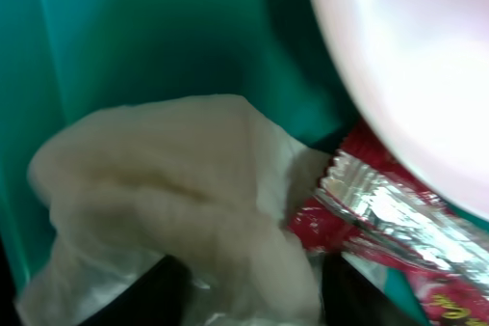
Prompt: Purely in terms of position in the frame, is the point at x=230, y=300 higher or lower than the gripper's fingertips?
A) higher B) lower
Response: B) lower

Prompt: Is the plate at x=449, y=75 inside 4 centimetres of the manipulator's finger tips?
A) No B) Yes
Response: A) No

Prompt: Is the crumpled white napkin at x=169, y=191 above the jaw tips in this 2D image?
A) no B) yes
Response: B) yes

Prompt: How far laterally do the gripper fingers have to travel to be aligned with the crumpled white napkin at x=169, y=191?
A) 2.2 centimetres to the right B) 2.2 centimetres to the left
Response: B) 2.2 centimetres to the left

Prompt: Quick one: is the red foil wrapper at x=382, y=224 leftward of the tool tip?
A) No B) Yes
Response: A) No

